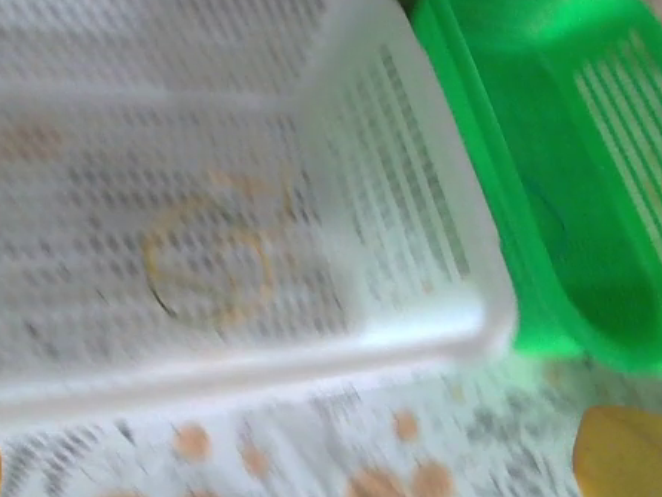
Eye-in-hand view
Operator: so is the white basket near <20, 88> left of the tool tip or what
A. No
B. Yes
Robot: B
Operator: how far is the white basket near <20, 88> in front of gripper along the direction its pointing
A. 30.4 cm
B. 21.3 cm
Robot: A
